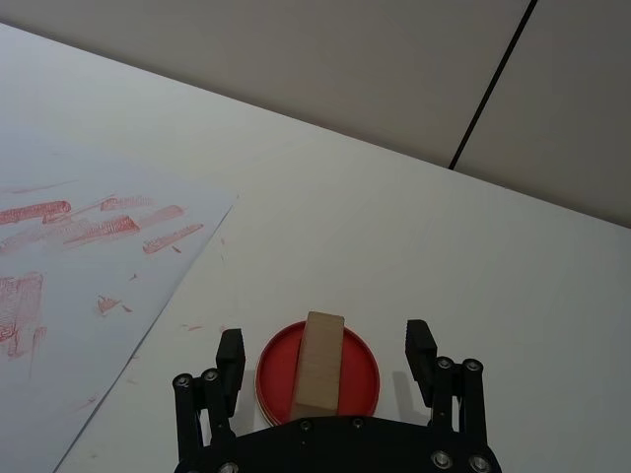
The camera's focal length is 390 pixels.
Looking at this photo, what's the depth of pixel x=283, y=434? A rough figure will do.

The camera is 11 centimetres from pixel x=283, y=434.

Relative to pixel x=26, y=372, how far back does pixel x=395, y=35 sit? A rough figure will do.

That's about 10 centimetres.

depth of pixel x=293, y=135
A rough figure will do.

It's roughly 35 centimetres from the lens.

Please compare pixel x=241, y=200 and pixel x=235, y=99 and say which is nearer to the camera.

Pixel x=241, y=200 is in front.

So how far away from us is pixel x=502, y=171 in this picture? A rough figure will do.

35 centimetres or so.

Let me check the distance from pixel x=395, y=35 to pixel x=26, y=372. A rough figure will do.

Straight line: 32 centimetres.

